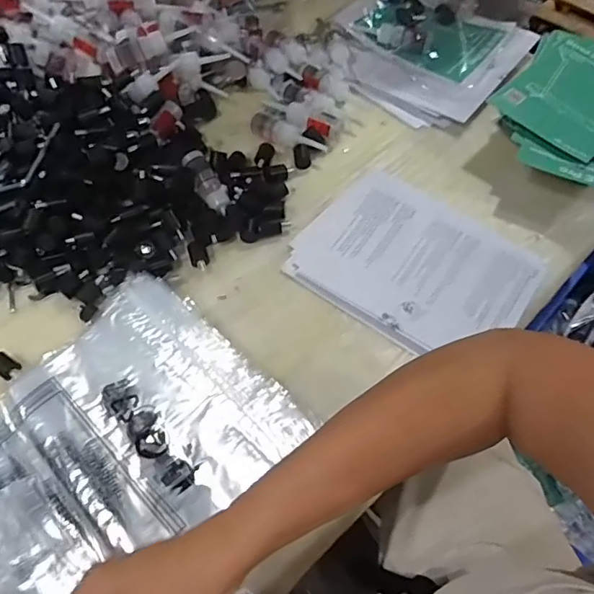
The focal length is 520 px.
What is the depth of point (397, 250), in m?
0.53
